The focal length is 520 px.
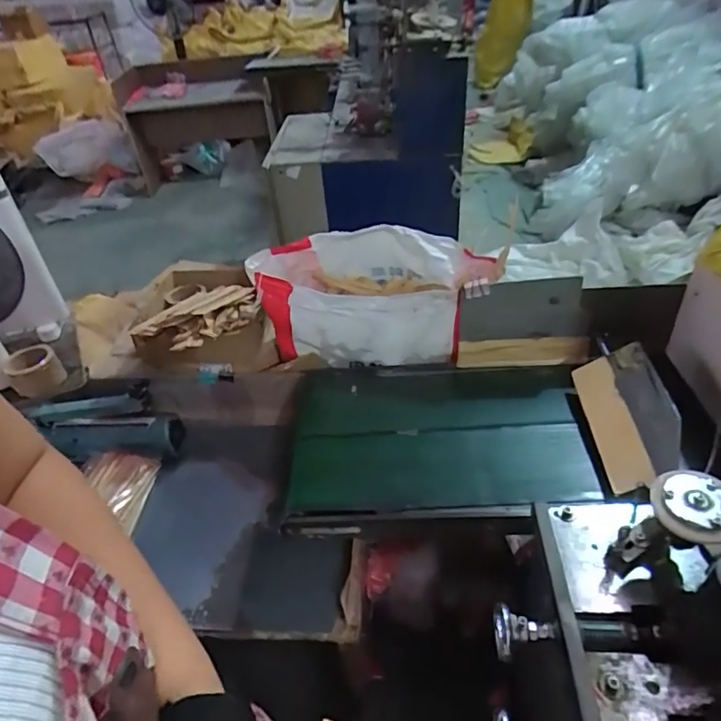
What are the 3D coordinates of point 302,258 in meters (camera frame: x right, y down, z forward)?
(-0.120, -0.210, 1.076)

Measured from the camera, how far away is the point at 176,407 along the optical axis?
1.138 metres

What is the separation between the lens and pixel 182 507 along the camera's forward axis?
0.985 m

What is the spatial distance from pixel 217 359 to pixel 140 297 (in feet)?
2.599

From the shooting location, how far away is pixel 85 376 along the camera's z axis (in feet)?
3.584

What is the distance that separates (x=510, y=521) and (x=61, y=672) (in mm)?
645

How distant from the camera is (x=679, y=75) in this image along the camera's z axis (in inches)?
86.48

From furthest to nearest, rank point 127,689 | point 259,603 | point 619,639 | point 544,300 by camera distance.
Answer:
point 544,300
point 259,603
point 619,639
point 127,689

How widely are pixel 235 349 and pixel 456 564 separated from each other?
2.028 ft

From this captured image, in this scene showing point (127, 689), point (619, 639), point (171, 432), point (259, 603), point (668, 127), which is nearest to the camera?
point (127, 689)

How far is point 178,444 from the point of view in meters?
1.051

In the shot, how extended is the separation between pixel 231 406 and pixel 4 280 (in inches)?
21.77

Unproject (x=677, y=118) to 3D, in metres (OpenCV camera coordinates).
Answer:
(1.089, -0.830, 1.794)

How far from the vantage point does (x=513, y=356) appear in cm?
96.3

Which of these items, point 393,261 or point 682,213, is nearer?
point 393,261

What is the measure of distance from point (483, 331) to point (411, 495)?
13.09 inches

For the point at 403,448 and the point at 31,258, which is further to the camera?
the point at 31,258

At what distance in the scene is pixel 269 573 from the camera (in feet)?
2.620

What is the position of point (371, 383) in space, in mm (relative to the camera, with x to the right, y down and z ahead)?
(20, 44, 971)

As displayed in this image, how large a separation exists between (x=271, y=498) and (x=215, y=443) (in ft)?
0.613

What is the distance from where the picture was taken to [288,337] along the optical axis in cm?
104.1

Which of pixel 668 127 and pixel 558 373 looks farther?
pixel 668 127

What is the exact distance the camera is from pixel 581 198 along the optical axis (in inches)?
79.95
